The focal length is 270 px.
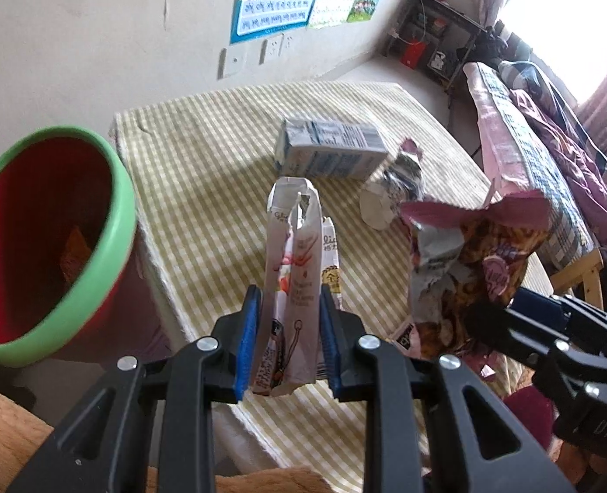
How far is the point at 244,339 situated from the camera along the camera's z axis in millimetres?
85

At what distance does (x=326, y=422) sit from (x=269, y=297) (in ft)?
0.44

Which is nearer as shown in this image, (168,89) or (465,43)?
(168,89)

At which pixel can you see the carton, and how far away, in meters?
(329, 150), 0.240 meters

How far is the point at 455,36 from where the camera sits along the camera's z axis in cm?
157.4

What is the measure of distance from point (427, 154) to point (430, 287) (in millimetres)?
338

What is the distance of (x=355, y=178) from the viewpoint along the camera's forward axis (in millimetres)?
294

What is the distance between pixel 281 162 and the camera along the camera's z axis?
251mm

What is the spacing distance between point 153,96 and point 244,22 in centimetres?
29.7

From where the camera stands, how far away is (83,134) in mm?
182

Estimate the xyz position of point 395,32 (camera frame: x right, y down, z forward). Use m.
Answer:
(0.801, -1.740, 1.598)

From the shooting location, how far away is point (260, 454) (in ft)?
0.49

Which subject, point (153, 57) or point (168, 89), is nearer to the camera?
point (153, 57)

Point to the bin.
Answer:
(45, 244)

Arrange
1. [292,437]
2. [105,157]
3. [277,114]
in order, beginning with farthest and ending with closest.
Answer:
[277,114] → [105,157] → [292,437]

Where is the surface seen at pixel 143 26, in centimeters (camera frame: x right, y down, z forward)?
(-26.8, -36.5, 27.4)

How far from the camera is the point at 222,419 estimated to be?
0.15m

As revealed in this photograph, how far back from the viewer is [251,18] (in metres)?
0.48

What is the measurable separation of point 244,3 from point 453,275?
678 mm

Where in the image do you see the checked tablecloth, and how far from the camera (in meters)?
[222,161], 0.255 meters
